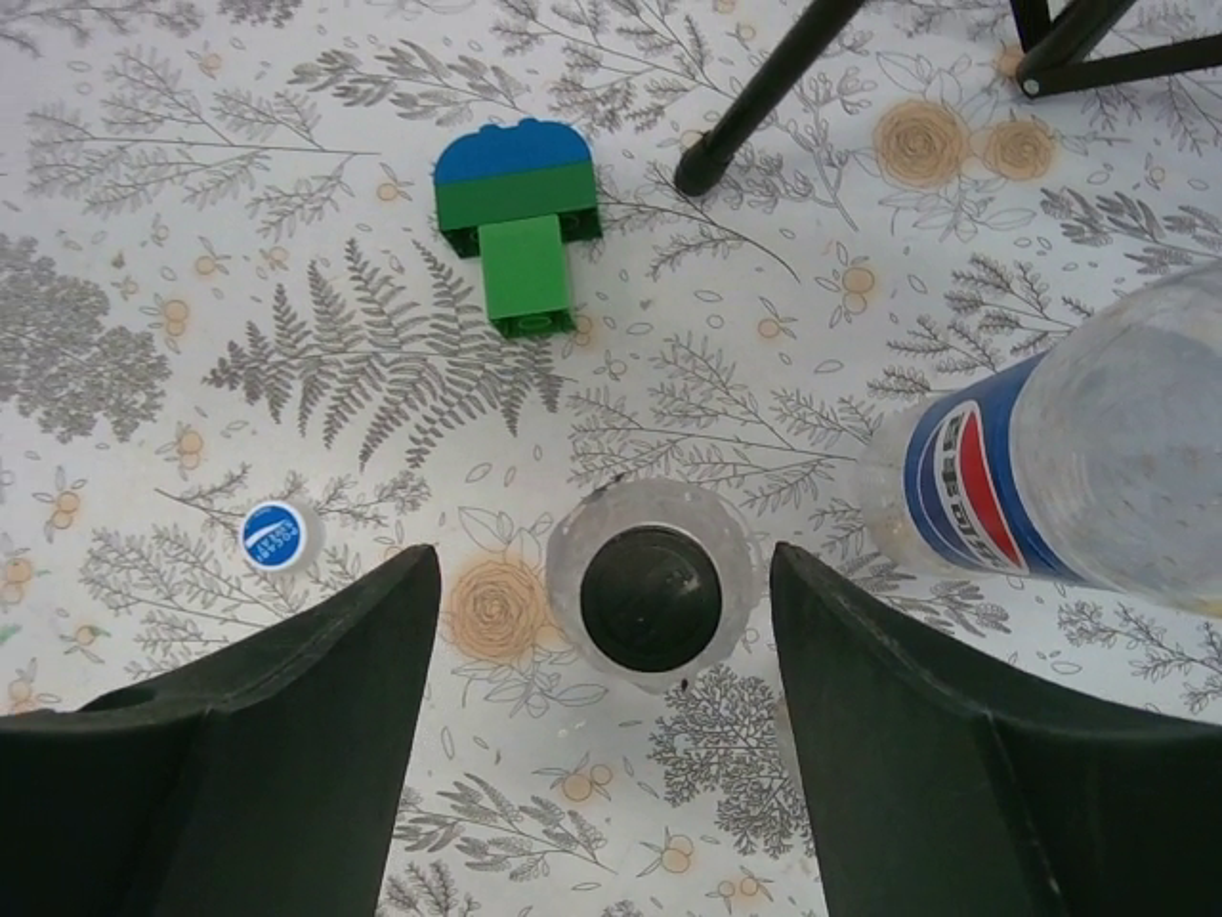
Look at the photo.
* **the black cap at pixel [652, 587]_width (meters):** 0.028
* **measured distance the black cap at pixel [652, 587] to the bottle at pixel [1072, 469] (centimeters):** 8.6
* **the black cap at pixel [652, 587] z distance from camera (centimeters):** 15.0
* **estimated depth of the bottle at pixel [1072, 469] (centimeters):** 14.6
